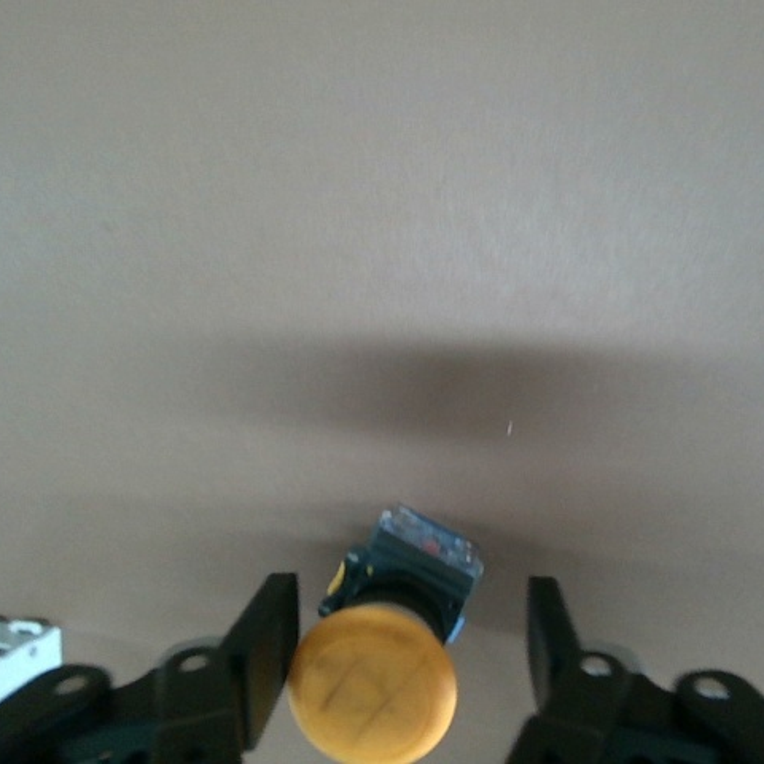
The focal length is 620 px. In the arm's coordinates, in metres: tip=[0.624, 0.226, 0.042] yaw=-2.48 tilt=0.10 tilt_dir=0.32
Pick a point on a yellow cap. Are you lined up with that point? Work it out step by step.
Yellow cap: pixel (370, 680)
Going straight down, the gripper lands at: (417, 608)
Gap right in the image: about -0.005 m
Gap up in the image: about -0.002 m
Image right, in the arm's axes = (cos(yaw), sin(yaw)) = (cos(-2.48), sin(-2.48)) = (-0.789, -0.614)
Image up, in the arm's axes = (-sin(yaw), cos(yaw)) = (0.614, -0.789)
Move = gap right * image right + gap up * image up = -0.005 * (-0.789, -0.614) + (-0.002) * (0.614, -0.789) = (0.003, 0.005) m
Goal = tip + move = (0.624, 0.226) + (0.003, 0.005) = (0.627, 0.231) m
Distance to move = sqrt(0.003^2 + 0.005^2) = 0.006 m
Lined up (within 0.02 m)? 0.006 < 0.02, so yes
